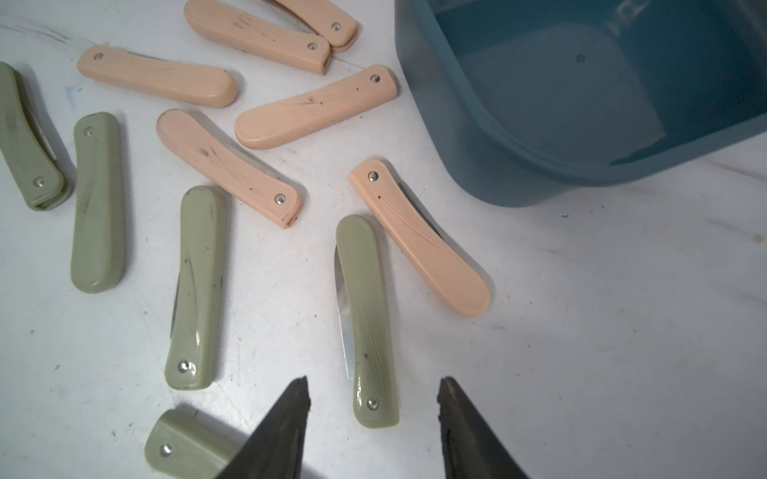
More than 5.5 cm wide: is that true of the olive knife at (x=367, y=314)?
no
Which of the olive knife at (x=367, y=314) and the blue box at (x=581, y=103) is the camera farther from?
For the olive knife at (x=367, y=314) versus the blue box at (x=581, y=103), the deeper object is the blue box.
